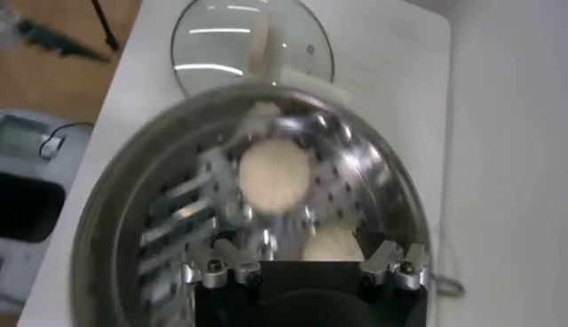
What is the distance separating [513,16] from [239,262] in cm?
60.4

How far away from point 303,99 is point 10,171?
97.0 cm

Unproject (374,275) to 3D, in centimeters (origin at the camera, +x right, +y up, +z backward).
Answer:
(4.3, -5.6, -14.5)

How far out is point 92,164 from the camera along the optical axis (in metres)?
0.43

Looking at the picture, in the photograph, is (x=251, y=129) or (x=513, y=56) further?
(x=513, y=56)

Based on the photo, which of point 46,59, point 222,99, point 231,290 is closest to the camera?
point 231,290

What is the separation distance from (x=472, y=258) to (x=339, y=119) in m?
0.35

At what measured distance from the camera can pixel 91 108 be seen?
1156 millimetres

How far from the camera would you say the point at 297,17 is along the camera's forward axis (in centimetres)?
54.3

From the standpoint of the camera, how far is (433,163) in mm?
541

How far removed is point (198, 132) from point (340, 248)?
17.4 centimetres

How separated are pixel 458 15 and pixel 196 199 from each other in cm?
68.0

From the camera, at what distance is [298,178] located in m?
0.29

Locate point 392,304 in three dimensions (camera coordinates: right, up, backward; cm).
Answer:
(4.9, -6.5, -13.4)

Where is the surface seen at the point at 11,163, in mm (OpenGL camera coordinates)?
(-801, 5, -836)

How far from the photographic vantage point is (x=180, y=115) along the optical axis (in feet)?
0.85

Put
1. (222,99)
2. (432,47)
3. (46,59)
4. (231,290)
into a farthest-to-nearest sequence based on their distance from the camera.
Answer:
(46,59), (432,47), (222,99), (231,290)

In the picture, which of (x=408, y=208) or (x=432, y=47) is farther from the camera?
(x=432, y=47)

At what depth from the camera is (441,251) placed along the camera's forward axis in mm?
504

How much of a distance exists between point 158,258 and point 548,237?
445 mm

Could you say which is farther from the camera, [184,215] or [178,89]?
[178,89]

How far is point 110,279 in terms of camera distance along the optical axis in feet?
0.76

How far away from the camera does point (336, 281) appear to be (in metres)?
0.15
